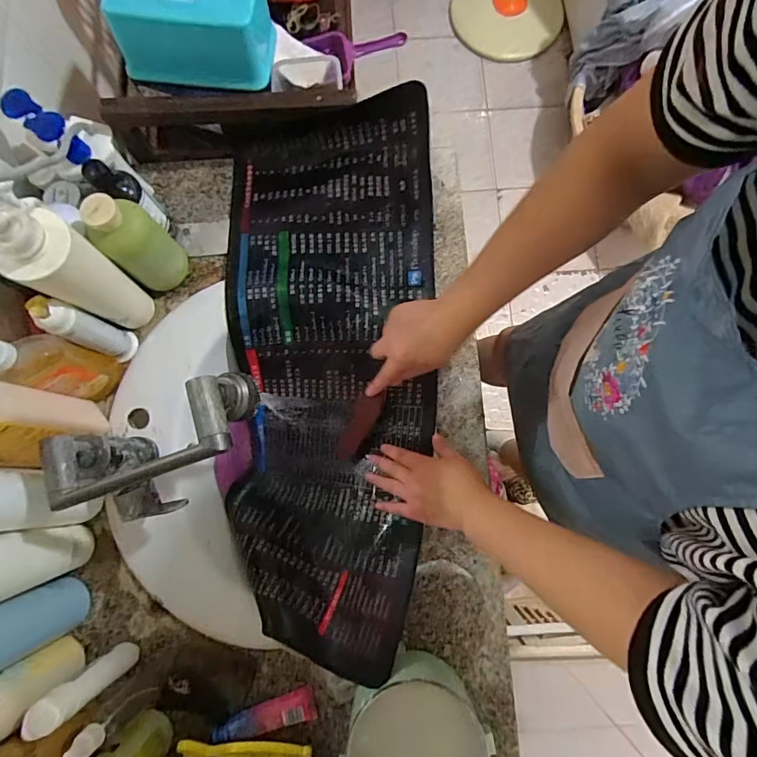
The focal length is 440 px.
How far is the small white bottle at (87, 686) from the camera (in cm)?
47.1
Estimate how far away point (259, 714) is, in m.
0.507
